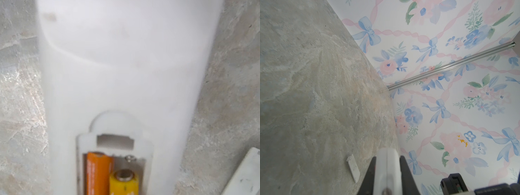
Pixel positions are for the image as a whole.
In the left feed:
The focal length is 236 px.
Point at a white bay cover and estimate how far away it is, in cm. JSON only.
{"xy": [247, 183], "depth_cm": 19.7}
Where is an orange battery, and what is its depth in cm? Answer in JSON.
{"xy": [97, 194], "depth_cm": 8.8}
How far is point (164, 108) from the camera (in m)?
0.07
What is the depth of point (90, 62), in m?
0.06
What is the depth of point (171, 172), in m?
0.08
